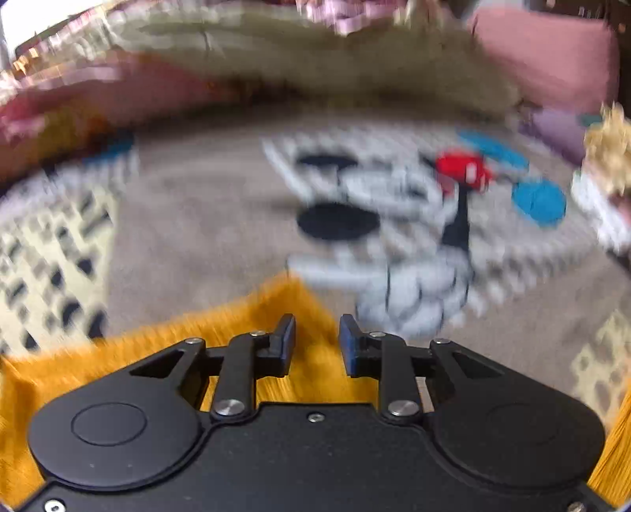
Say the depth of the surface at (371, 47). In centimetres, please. 40.0 centimetres
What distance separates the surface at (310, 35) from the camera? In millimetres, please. 378 millimetres
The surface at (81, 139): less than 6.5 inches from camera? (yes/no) No
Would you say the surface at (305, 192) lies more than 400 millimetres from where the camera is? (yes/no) No
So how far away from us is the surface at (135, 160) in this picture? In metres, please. 0.319 metres
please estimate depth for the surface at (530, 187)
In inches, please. 12.0 inches
